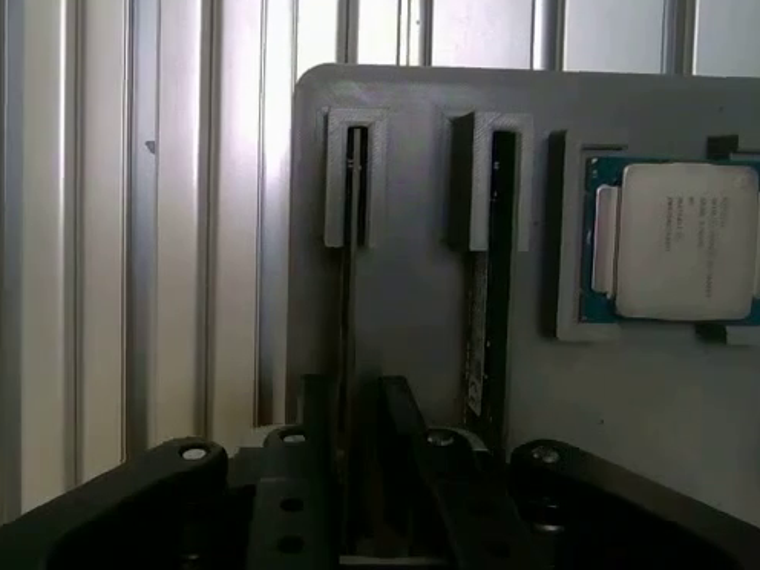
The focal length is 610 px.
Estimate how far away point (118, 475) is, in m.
0.092
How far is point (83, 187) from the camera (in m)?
0.181
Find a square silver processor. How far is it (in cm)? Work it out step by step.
Location: (688, 216)
Opposite edges: (683, 321), (691, 163)
Size in pixels = √((691 − 683)² + (321 − 163)²) = 158 px
Actual size ≈ 4.3 cm
Distance = focal length × actual size ÷ size in pixels = 610 × 4.3 ÷ 158 = 16.6 cm
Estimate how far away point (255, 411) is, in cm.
18.4
